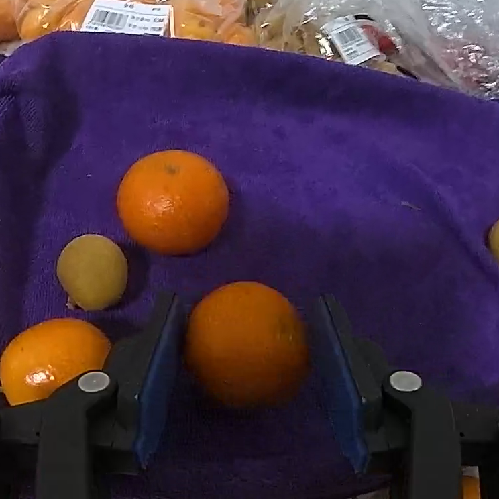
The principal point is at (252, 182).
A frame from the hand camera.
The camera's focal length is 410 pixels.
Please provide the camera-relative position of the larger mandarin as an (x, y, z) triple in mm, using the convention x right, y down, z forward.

(-26, 1, 142)

